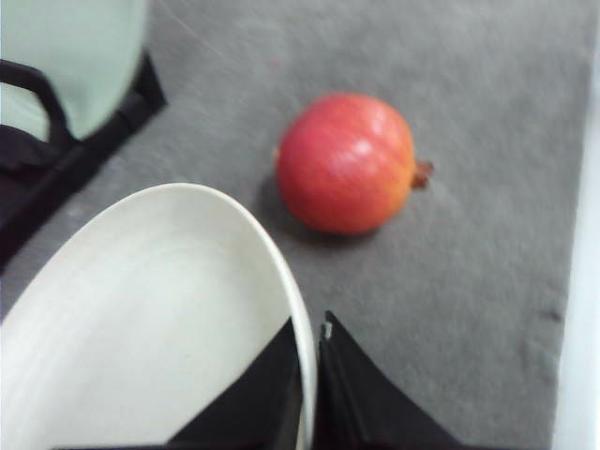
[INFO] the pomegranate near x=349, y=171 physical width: 8 cm
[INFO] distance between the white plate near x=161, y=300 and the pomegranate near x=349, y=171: 11 cm
